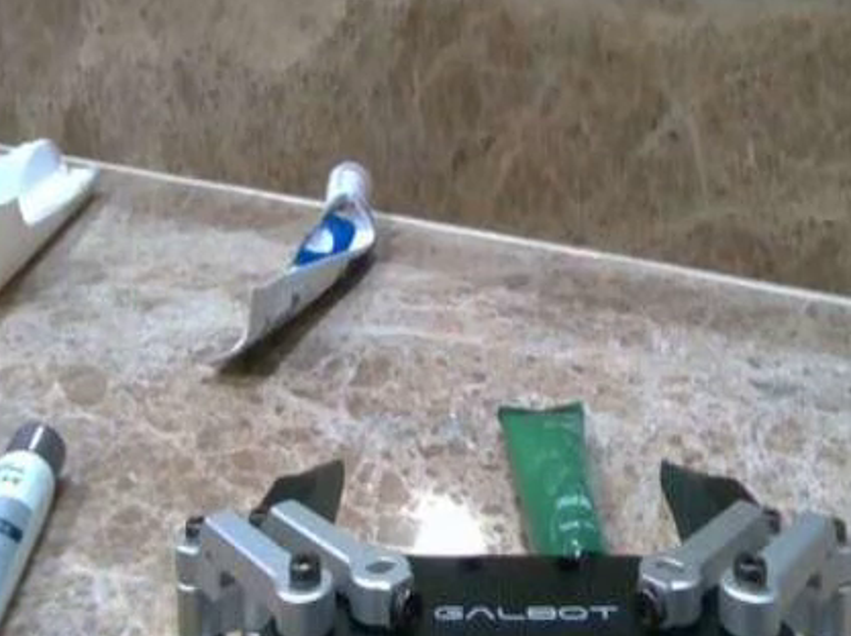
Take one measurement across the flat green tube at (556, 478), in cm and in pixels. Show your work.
Physical size ~ 3.0 cm
Edges: (513, 485), (590, 473)
Size in the image = sqrt((590 - 513)**2 + (485 - 473)**2) = 78 px
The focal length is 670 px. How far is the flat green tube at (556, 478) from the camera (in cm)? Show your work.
Depth = focal length * physical size / size in the image = 670 * 3.0 / 78 = 25.8 cm
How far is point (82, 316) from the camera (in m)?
0.370
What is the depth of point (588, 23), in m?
0.367
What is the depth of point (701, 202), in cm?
37.3
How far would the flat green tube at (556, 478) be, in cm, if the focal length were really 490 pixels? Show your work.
Depth = focal length * physical size / size in the image = 490 * 3.0 / 78 = 18.8 cm
